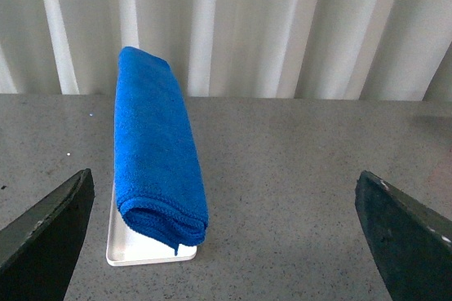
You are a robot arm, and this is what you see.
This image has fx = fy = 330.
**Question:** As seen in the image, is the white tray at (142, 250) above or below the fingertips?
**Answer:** The white tray at (142, 250) appears below the fingertips in the image.

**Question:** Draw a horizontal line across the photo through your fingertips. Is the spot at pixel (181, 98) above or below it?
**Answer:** In the photo, the spot at pixel (181, 98) is above the fingertips.

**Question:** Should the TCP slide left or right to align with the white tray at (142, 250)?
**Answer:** Going by the photo, left.

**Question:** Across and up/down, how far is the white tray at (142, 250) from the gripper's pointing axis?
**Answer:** It's 6.6 centimeters to the left and 26.2 centimeters down.

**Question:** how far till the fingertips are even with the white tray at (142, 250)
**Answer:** Estimated 17.5 centimeters.

